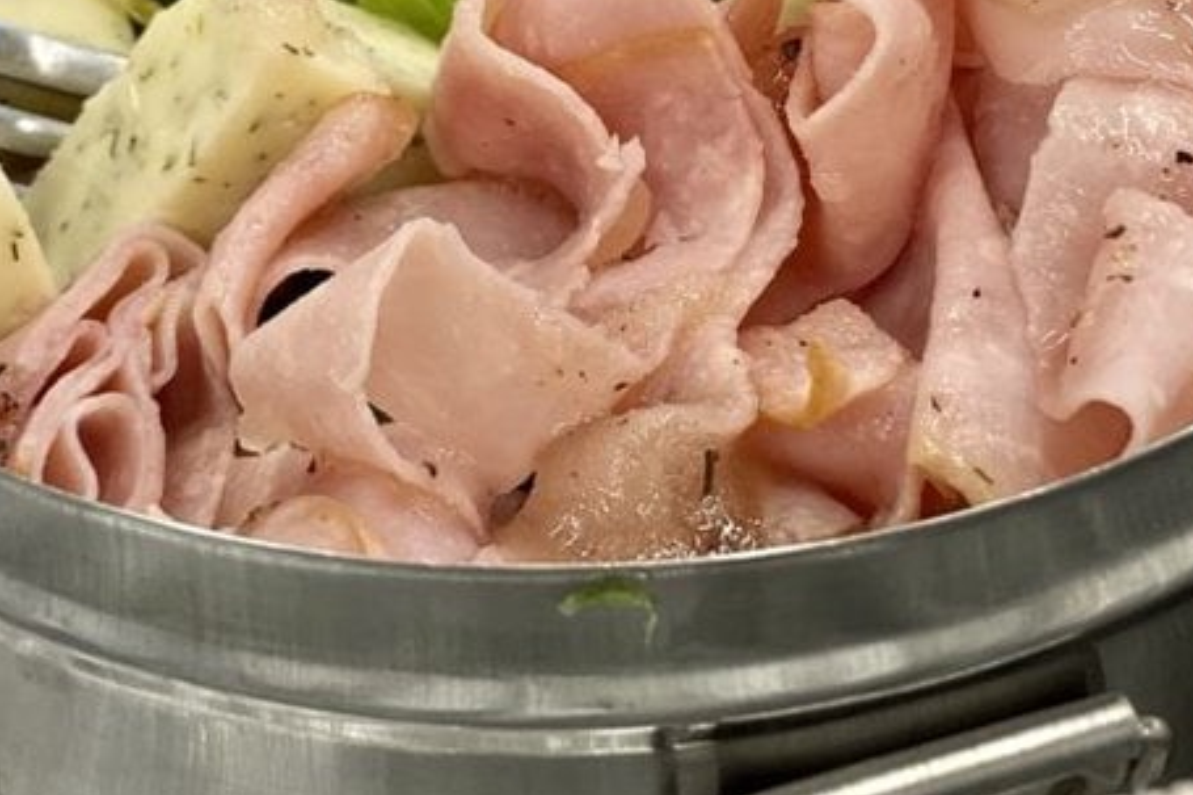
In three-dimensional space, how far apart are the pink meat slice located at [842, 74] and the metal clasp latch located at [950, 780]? Approx. 6.5 cm
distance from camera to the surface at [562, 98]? Approx. 28.5 cm
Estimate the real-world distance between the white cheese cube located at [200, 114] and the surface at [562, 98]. Approx. 3.1 cm
